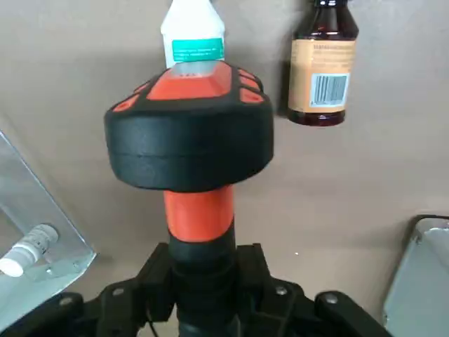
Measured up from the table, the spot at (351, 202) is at 0.0 centimeters.
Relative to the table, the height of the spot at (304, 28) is 3.0 centimeters.
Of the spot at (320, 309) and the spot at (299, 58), the spot at (299, 58) is lower.
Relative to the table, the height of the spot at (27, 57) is 0.0 centimeters.
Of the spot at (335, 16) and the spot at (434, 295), the spot at (335, 16) is lower.
